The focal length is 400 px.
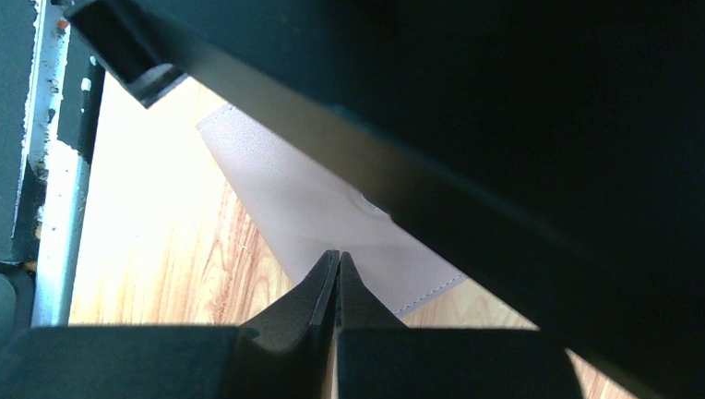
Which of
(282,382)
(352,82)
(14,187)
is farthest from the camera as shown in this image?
(14,187)

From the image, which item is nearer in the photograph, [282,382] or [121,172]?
[282,382]

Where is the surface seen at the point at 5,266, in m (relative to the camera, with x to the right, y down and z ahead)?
(-0.137, 0.026, 0.155)

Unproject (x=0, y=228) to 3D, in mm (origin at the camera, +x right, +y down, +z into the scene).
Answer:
(-139, 11, 155)

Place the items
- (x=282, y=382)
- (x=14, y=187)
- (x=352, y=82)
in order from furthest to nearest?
(x=14, y=187) → (x=282, y=382) → (x=352, y=82)

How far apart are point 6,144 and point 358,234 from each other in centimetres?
14.0

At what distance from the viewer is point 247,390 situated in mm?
39

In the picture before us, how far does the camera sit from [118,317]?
167 mm

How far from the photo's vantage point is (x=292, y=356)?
44 mm

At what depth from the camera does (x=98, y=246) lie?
0.161m

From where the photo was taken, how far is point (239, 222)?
166mm

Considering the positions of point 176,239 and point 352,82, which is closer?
point 352,82

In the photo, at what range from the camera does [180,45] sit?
0.142 ft

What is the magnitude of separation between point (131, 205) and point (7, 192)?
0.150 feet

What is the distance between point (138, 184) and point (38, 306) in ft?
0.223

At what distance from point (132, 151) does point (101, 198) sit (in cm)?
2.3

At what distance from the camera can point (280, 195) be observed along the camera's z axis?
0.163 m

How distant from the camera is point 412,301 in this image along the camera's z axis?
0.567 feet

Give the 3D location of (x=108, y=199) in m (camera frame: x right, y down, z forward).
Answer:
(-0.098, 0.000, 0.158)

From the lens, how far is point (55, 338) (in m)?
0.033

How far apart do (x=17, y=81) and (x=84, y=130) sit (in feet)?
0.091

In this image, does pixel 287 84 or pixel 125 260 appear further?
pixel 125 260

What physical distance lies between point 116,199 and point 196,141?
39mm
